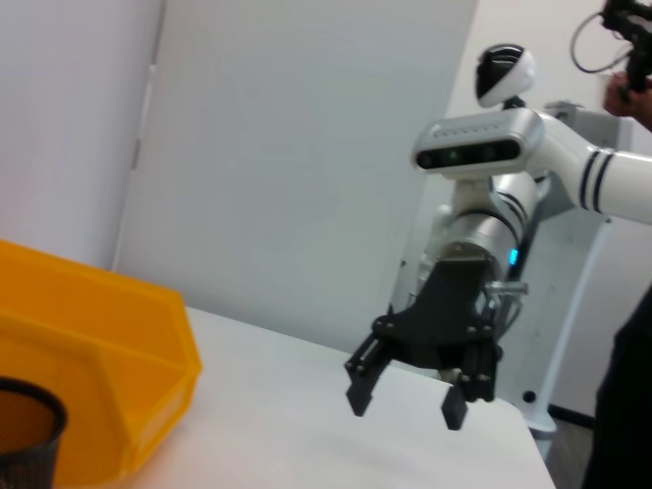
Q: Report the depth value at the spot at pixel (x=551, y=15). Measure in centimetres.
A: About 240.4 cm
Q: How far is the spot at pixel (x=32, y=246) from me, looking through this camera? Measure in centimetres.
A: About 69.2 cm
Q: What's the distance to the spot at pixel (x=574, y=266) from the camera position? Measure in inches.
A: About 79.2 in
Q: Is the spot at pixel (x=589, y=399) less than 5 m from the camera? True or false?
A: True
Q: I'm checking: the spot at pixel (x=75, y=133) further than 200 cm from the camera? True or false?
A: False
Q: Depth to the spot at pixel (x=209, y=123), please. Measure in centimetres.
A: About 85.4 cm
